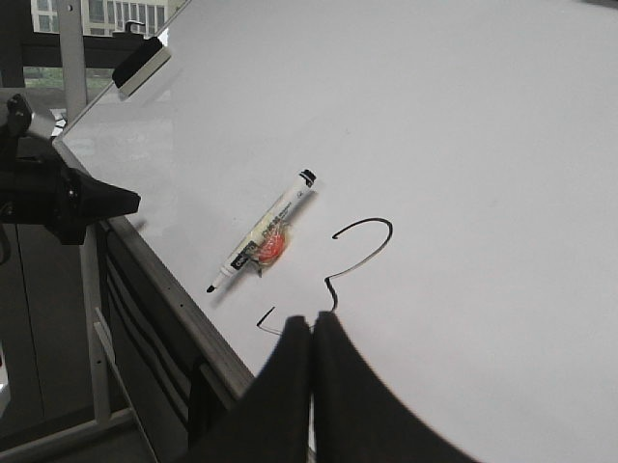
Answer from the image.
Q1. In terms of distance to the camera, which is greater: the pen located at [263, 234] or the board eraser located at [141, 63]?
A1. the board eraser

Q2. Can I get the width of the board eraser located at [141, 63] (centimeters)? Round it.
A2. 5 centimeters

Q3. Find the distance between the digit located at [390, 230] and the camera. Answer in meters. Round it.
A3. 0.36 meters

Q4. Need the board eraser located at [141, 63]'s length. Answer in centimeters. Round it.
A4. 11 centimeters

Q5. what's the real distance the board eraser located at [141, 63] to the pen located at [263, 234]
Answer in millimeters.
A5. 550 millimeters

